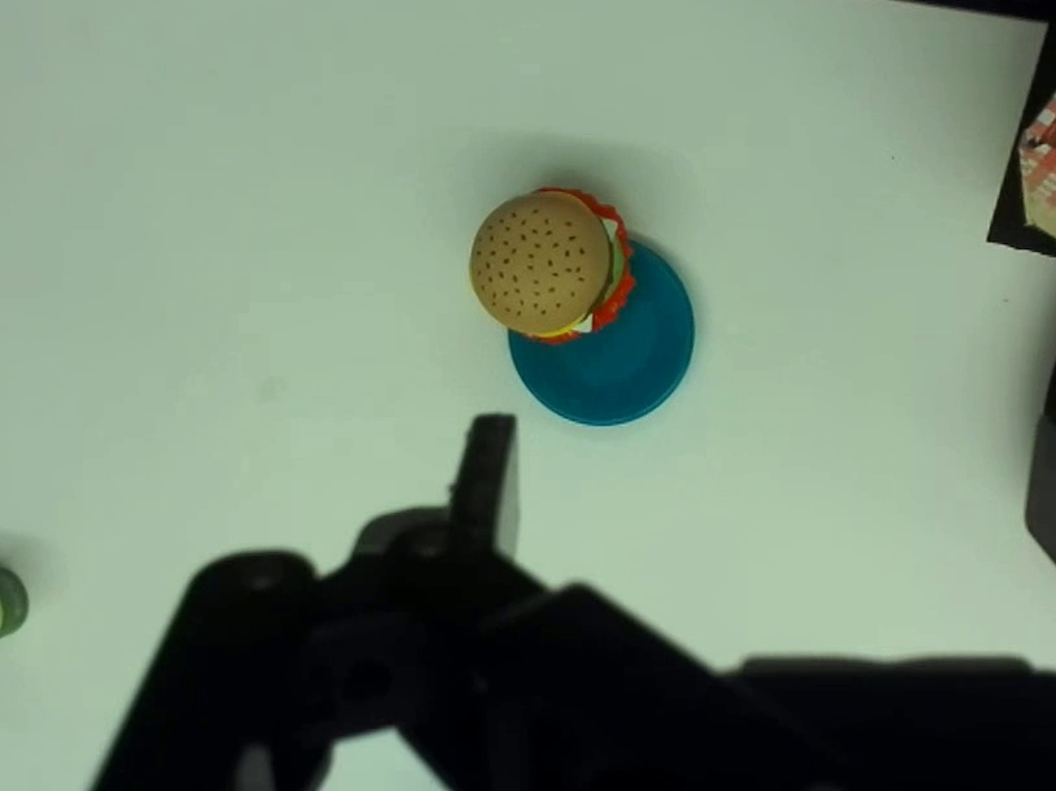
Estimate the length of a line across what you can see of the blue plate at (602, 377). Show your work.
Physical size ≈ 9.6 cm
Opposite edges: (540, 401), (686, 293)
Size in pixels = √((686 − 540)² + (401 − 293)²) = 182 px
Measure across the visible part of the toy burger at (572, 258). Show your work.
Physical size ≈ 7.9 cm
Opposite edges: (475, 293), (628, 238)
Size in pixels = √((628 − 475)² + (293 − 238)²) = 163 px
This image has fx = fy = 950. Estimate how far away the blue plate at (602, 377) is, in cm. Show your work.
Distance from the camera = focal length × physical size / size in pixels = 950 × 9.6 / 182 = 50.1 cm
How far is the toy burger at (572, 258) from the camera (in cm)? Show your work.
Distance from the camera = focal length × physical size / size in pixels = 950 × 7.9 / 163 = 46.0 cm
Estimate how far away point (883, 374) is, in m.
0.475
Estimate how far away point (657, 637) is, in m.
0.094
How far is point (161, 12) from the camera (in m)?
0.550
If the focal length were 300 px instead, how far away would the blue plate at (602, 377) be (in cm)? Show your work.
Distance from the camera = focal length × physical size / size in pixels = 300 × 9.6 / 182 = 15.8 cm
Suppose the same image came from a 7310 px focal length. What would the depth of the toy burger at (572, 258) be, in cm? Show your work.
Distance from the camera = focal length × physical size / size in pixels = 7310 × 7.9 / 163 = 354.3 cm
